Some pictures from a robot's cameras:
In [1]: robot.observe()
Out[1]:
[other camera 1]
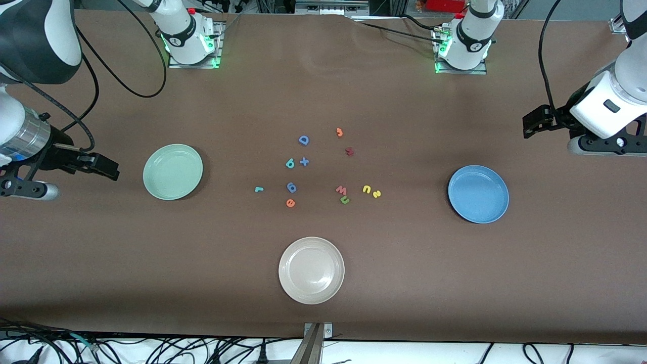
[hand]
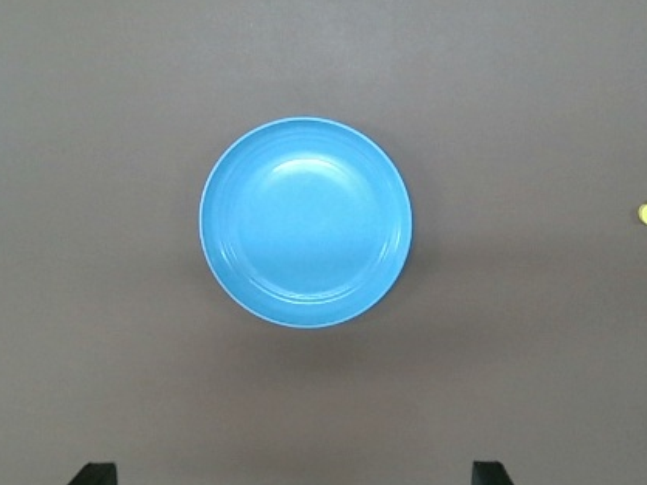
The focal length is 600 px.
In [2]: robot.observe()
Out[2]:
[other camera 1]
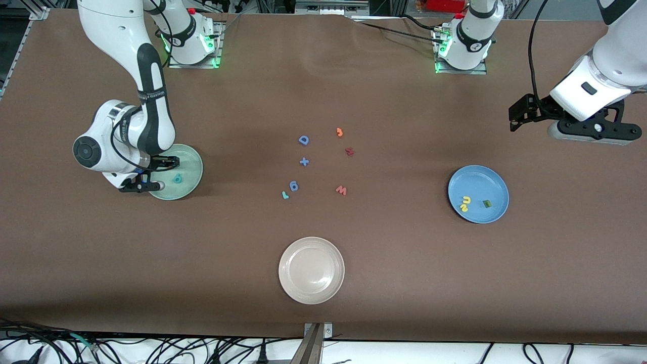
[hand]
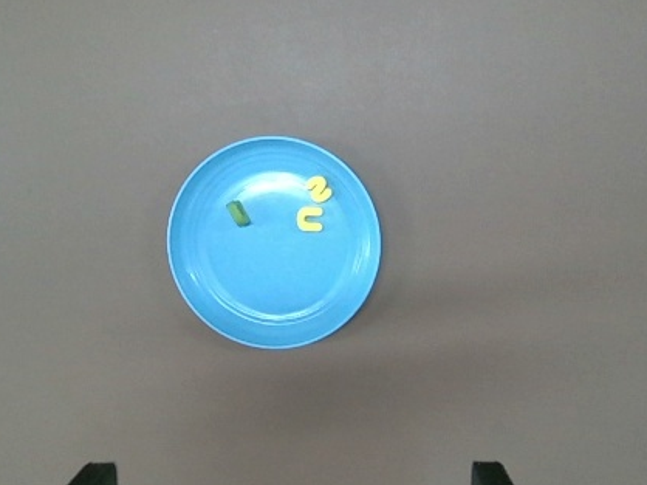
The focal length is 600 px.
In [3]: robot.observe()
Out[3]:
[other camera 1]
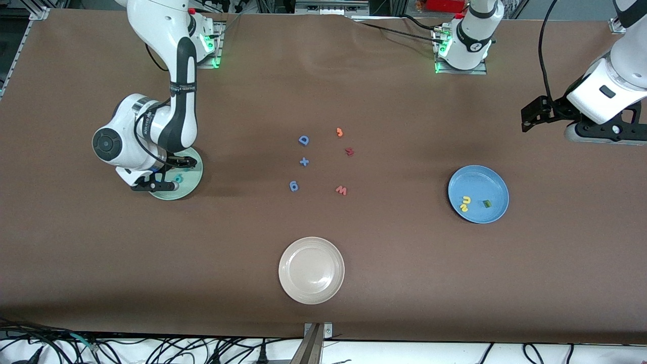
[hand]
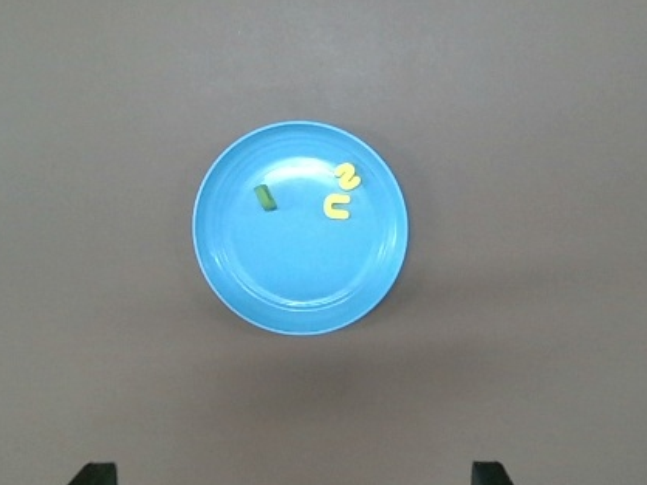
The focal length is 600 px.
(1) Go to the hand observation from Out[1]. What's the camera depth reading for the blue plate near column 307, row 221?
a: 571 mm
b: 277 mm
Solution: a
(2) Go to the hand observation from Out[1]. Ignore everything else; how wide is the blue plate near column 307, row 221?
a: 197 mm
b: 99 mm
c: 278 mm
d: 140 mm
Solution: a
